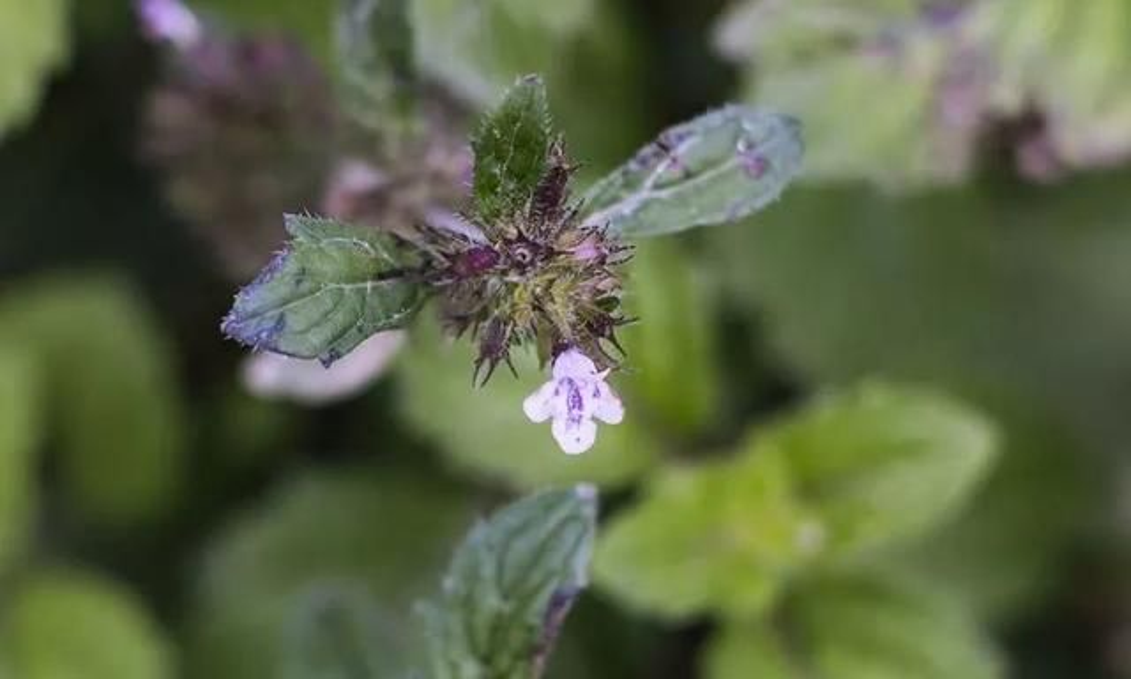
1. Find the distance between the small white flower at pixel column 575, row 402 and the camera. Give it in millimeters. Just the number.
254
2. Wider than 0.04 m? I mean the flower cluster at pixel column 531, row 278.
no
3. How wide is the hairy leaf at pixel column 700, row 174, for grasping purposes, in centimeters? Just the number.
1.1
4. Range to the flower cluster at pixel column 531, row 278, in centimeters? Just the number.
26.3
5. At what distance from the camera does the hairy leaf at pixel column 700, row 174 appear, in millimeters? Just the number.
291
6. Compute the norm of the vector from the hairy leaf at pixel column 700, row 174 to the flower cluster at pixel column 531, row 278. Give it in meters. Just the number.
0.035
